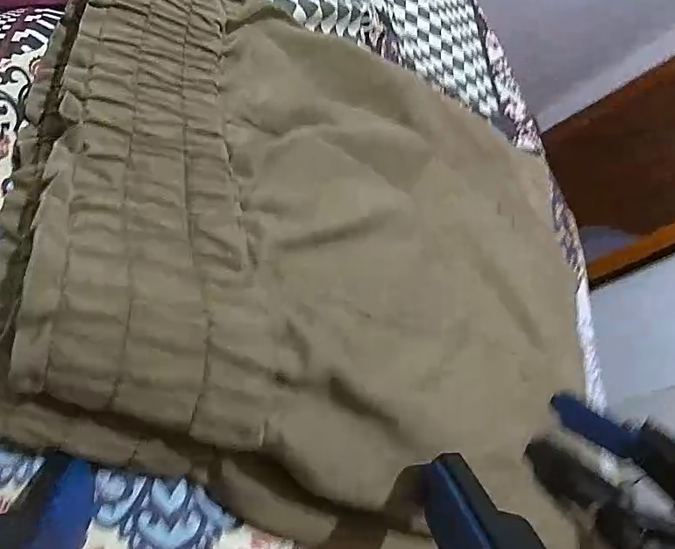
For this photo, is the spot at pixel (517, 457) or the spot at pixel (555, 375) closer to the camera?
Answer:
The spot at pixel (517, 457)
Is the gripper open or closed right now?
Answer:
It is open
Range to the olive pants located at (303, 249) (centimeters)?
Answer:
16.4cm
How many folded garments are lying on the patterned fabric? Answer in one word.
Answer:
One
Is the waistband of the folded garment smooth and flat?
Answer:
No, the waistband is gathered and elastic-looking.
